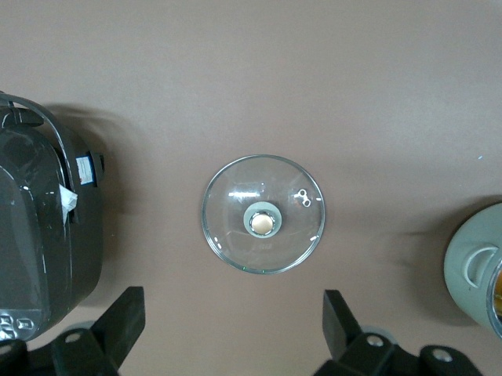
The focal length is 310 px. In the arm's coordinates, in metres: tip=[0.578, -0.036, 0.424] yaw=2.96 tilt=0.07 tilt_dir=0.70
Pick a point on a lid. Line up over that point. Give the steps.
Lid: at (263, 209)
Spot straight below the gripper: (258, 191)
Gap right in the image ≈ 0.010 m
Gap up in the image ≈ -0.027 m
Image right, in the arm's axes = (cos(yaw), sin(yaw)) = (cos(2.96), sin(2.96)) = (-0.984, 0.181)
Image up, in the arm's axes = (-sin(yaw), cos(yaw)) = (-0.181, -0.984)
Move = gap right · image right + gap up · image up = 0.010 · (-0.984, 0.181) + (-0.027) · (-0.181, -0.984) = (-0.005, 0.028) m
New position = tip + move = (0.578, -0.036) + (-0.005, 0.028) = (0.573, -0.008) m
Distance to move = √((-0.005)² + 0.028²) = 0.028 m
Lined up before moving (within 0.02 m)? 0.028 ≥ 0.02, so no
